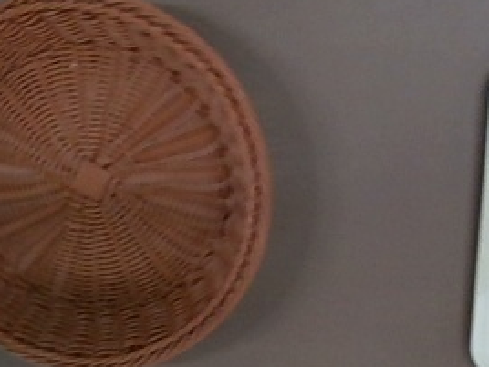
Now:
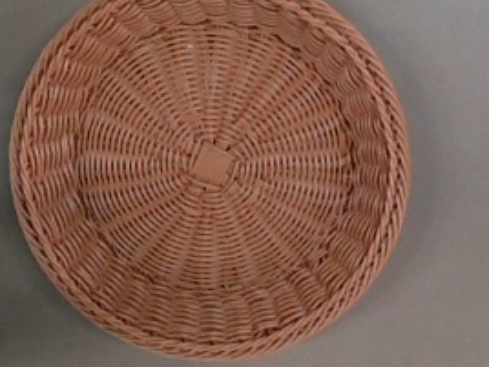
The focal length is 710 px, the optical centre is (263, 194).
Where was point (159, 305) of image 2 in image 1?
[36, 314]
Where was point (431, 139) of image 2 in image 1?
[312, 169]
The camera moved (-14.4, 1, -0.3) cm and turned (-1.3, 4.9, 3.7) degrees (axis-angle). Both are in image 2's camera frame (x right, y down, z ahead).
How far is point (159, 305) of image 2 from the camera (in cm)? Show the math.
Same point in image 1: (36, 314)
Lens distortion: small
Without the rotation = (36, 314) rotated by (1.3, -4.9, -3.7) degrees = (-24, 318)
Parallax in x = -24 - 159 = -183 px
Pixels from centre = -24 - 263 = -287 px
Depth = (focal length · move right - pixels from centre · move ahead) / parallax = (710 · (-14.4) - (-287) · (-0.3)) / (-183) = (-10224 - 86.1) / (-183) = -10310.1 / (-183) = 56.3 cm
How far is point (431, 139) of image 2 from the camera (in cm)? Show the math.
Same point in image 1: (312, 169)
Lens distortion: small
Without the rotation = (312, 169) rotated by (1.3, -4.9, -3.7) degrees = (249, 152)
Parallax in x = 249 - 431 = -182 px
Pixels from centre = 249 - 263 = -14 px
Depth = (focal length · move right - pixels from centre · move ahead) / parallax = (710 · (-14.4) - (-14) · (-0.3)) / (-182) = (-10224 - 4.2) / (-182) = -10228.2 / (-182) = 56.2 cm
